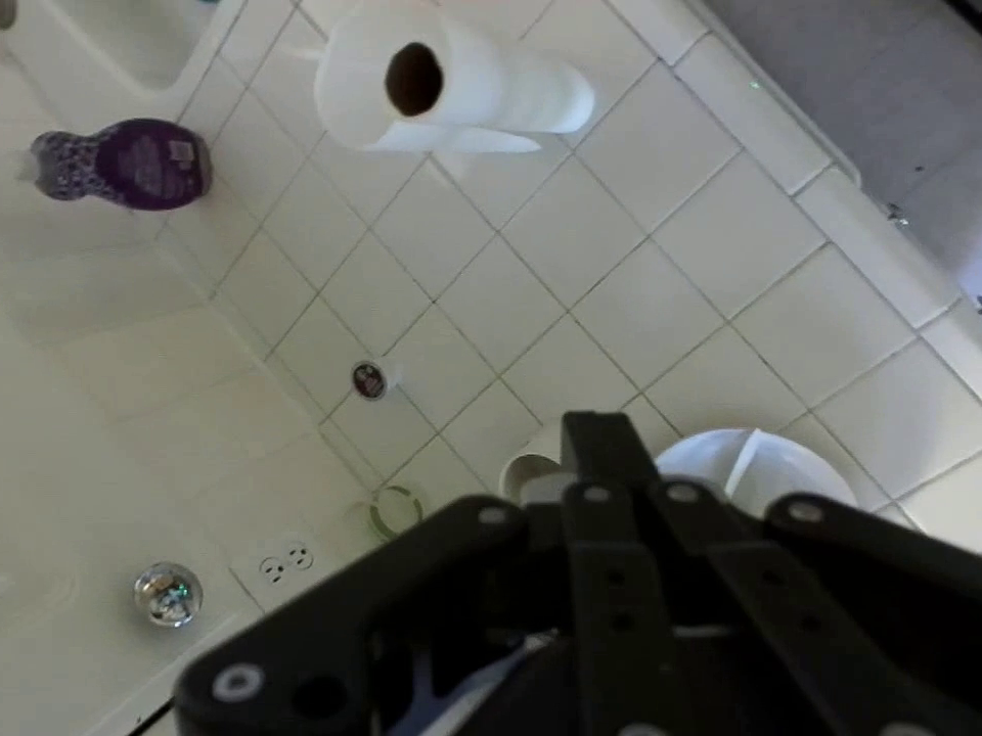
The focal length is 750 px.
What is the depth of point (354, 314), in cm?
89.2
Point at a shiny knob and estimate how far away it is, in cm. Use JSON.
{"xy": [168, 589], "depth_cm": 34.7}
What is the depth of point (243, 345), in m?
0.98
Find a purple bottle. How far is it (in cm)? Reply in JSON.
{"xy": [136, 165], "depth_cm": 83.5}
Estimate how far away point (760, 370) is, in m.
0.71
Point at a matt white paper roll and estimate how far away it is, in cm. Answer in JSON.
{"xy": [413, 73], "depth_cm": 49.5}
